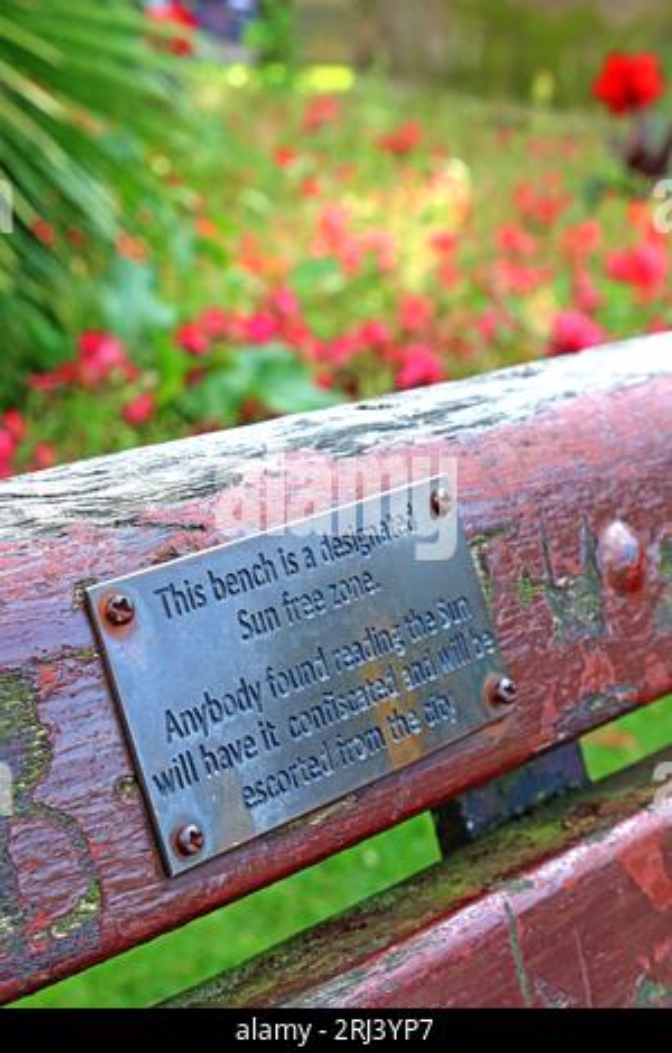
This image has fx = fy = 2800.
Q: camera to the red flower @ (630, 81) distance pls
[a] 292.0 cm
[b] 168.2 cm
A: a
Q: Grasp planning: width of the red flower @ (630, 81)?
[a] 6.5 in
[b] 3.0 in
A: b
